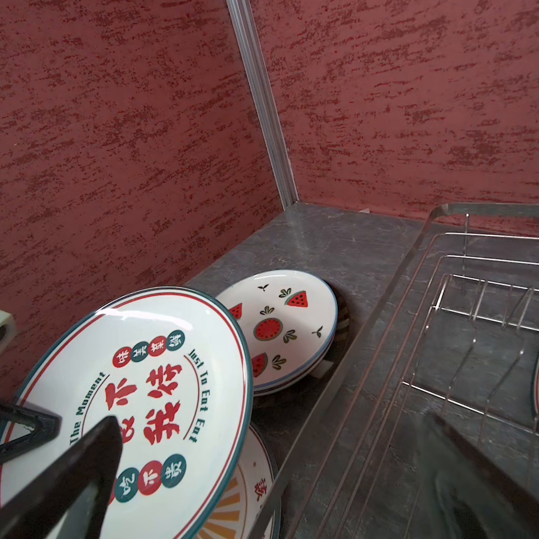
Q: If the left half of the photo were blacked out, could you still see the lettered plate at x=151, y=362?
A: no
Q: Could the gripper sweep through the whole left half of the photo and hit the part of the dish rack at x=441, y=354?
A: no
